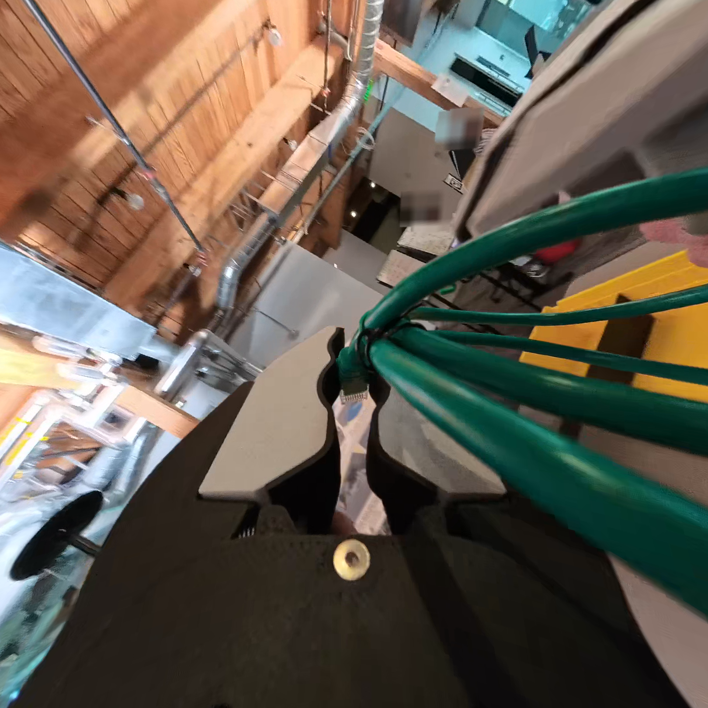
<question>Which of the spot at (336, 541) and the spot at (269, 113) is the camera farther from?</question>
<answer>spot at (269, 113)</answer>
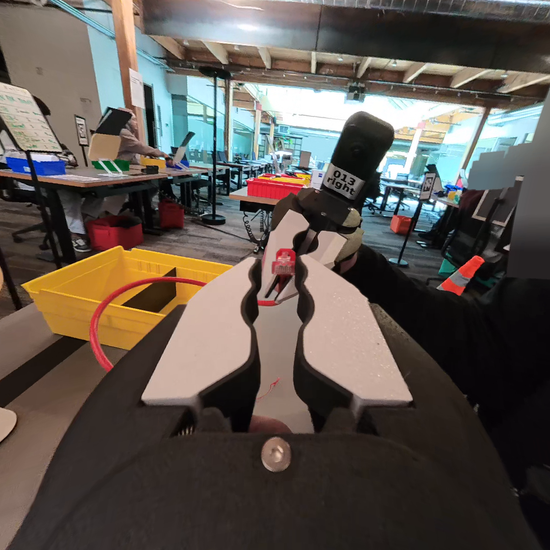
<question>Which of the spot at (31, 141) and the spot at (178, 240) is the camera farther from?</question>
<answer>spot at (178, 240)</answer>
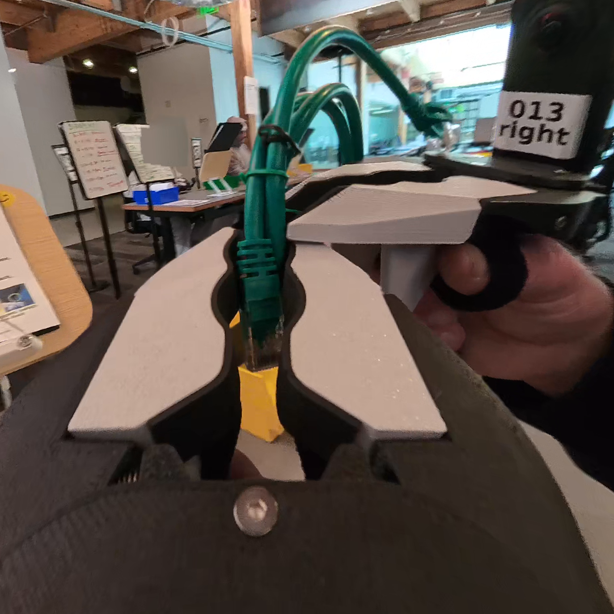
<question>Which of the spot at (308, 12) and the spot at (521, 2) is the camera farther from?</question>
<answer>spot at (308, 12)</answer>
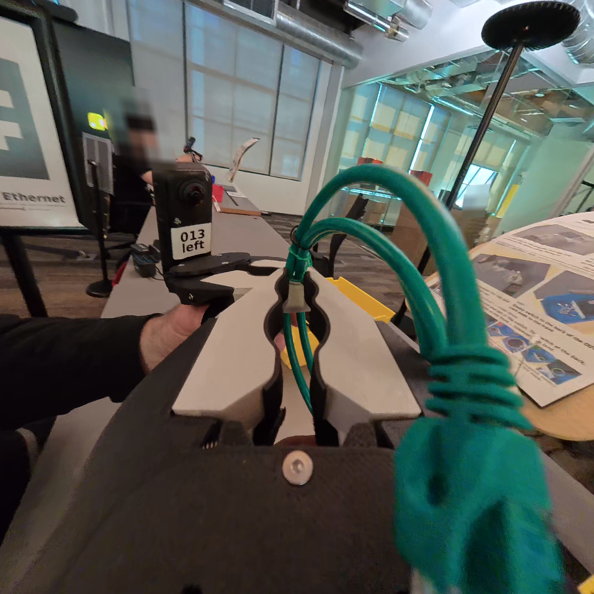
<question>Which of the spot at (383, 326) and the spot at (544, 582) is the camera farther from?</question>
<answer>spot at (383, 326)</answer>
